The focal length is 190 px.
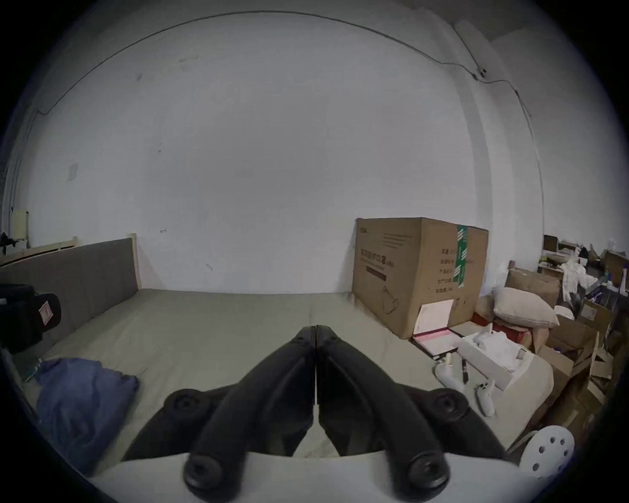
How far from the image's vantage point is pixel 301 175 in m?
1.062

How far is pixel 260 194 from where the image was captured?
1.033 metres

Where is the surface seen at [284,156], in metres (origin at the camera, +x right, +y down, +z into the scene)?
(-0.181, -0.580, 1.021)

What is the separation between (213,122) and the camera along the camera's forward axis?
886mm

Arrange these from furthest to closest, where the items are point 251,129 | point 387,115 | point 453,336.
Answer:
point 387,115 > point 251,129 > point 453,336

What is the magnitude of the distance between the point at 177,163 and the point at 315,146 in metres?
0.891

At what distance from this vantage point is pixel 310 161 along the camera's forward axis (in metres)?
1.058

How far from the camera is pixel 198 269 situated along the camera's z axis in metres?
1.018

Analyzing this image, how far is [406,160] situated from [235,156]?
1182 mm

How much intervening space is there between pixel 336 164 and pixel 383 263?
2.233 feet

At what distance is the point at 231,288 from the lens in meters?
1.076

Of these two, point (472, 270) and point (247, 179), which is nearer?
point (472, 270)

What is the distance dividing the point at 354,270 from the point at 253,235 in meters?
0.678

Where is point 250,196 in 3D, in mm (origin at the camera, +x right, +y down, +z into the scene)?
(-374, -323, 1023)

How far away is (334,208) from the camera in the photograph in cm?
113.7

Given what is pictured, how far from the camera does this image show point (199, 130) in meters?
0.874

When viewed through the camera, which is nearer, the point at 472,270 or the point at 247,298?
the point at 472,270

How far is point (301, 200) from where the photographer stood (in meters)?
1.087

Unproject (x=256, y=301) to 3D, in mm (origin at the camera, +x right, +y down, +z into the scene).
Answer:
(-329, 279, 993)

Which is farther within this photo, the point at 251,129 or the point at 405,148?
the point at 405,148

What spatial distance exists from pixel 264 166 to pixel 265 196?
7.41 inches

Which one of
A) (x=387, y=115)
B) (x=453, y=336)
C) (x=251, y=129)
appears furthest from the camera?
(x=387, y=115)

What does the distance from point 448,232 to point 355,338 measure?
0.568 m
